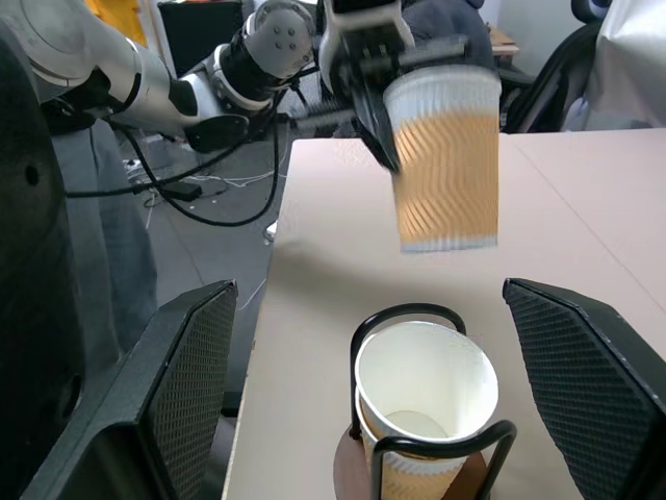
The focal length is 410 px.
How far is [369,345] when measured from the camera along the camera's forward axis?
229 mm

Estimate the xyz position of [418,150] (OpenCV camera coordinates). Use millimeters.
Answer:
(48, -53, 215)

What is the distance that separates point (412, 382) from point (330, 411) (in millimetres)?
84

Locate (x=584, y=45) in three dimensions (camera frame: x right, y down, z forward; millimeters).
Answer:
(564, -453, 894)

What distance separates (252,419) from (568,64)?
3.369 feet

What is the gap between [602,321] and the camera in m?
0.073

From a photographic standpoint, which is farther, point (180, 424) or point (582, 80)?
point (582, 80)

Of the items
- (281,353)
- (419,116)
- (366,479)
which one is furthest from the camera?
(281,353)

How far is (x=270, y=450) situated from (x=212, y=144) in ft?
0.949

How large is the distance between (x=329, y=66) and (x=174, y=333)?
22.5 centimetres

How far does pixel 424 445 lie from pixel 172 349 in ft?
0.463

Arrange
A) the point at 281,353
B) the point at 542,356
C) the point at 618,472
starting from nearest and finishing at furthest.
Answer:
1. the point at 618,472
2. the point at 542,356
3. the point at 281,353

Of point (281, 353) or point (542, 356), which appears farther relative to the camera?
point (281, 353)

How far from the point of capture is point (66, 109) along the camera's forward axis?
0.316 metres

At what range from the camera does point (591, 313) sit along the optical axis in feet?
0.247

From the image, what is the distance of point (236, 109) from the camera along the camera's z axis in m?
0.390

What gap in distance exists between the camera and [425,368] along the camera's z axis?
25.2 cm

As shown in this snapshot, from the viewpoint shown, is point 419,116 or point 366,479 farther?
point 366,479

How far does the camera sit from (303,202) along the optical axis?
55.9 cm

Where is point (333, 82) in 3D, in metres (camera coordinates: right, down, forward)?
(0.004, -0.106, 0.258)

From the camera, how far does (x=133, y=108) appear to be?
0.352m

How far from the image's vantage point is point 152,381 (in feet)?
0.203
